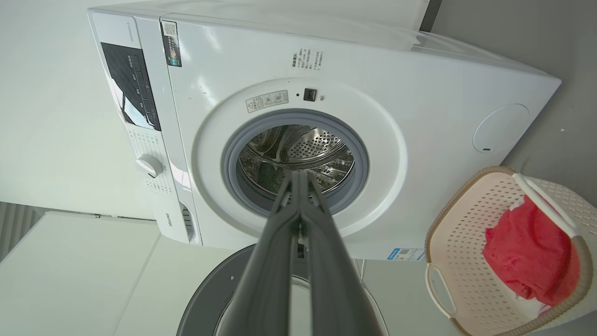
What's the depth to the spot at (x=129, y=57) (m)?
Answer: 0.379 m or so.
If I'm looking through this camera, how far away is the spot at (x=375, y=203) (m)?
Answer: It's about 0.605 m away.
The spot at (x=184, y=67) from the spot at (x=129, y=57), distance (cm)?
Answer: ~9.6 cm
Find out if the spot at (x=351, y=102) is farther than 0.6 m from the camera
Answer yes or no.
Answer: No
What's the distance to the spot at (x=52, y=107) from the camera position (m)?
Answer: The spot at (x=52, y=107) sits about 1.190 m away.
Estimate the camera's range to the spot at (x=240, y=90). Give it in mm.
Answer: Roughly 403 mm from the viewpoint.
